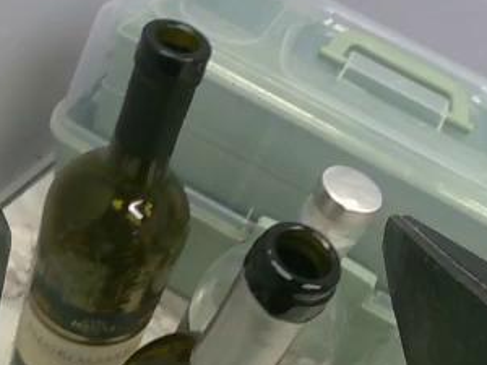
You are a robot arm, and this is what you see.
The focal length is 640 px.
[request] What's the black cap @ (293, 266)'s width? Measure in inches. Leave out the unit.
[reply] 1
